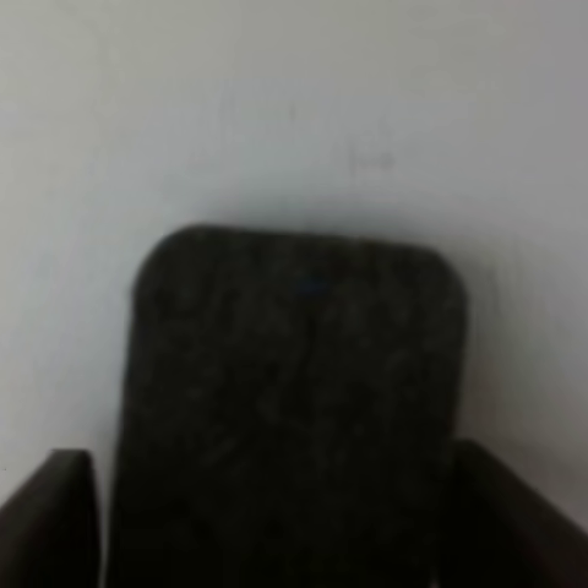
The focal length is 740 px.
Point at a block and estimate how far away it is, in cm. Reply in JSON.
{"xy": [297, 369], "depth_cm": 10.2}
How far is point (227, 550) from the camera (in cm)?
10.4
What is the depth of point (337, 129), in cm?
11.6
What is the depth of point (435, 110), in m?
0.12
